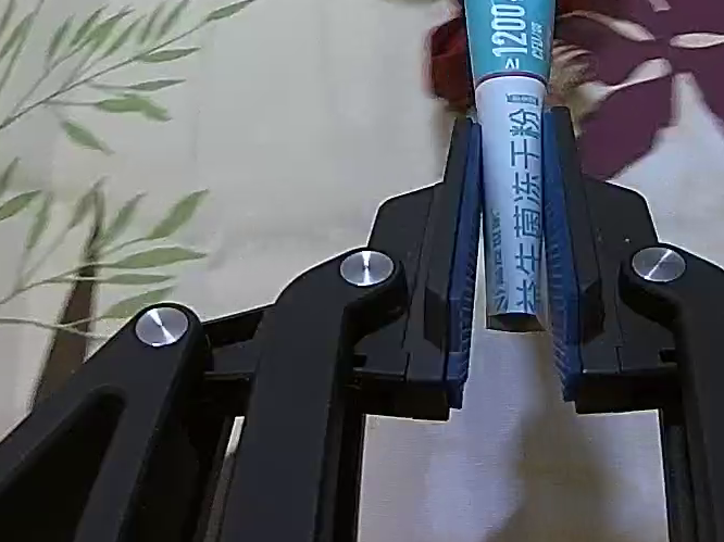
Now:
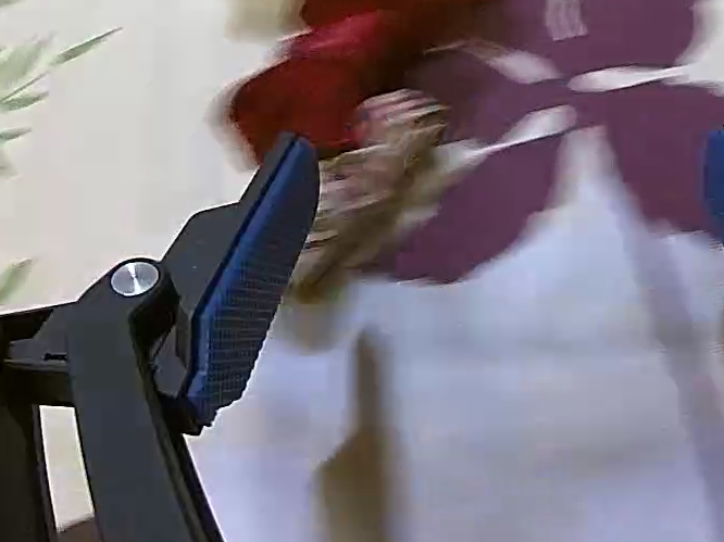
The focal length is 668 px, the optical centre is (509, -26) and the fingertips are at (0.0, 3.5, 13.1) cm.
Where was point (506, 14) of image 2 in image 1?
out of view
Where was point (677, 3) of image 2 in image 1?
out of view
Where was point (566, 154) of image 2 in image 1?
[675, 89]
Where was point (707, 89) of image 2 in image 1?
out of view
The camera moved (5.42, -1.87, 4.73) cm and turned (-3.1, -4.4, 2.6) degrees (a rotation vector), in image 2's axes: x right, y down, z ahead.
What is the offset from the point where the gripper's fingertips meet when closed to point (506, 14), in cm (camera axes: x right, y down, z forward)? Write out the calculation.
Match in image 1: out of view, so can't triangulate
Depth ≈ 17.9 cm
Right of the camera = (x − centre x) × depth ÷ focal length = (506 − 509) × 17.9 ÷ 668 = -0.1 cm
Down from the camera = (y − centre y) × depth ÷ focal length = (14 − (-26)) × 17.9 ÷ 668 = 1.1 cm
From the fingertips = (right, down, depth) − fingertips = (-0.1, 1.1, 17.9) − (0.0, 3.5, 13.1) = (-0.1, -2.4, 4.8) cm
Between the fingers? no
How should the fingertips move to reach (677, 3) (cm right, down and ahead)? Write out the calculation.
Match in image 1: out of view, so can't triangulate
Depth ≈ 17.7 cm
Right of the camera ≈ 4.6 cm
Down from the camera ≈ 0.8 cm
From the fingertips = (right, down, depth) − fingertips = (4.6, 0.8, 17.7) − (0.0, 3.5, 13.1) = (4.6, -2.7, 4.6) cm
Between the fingers? no
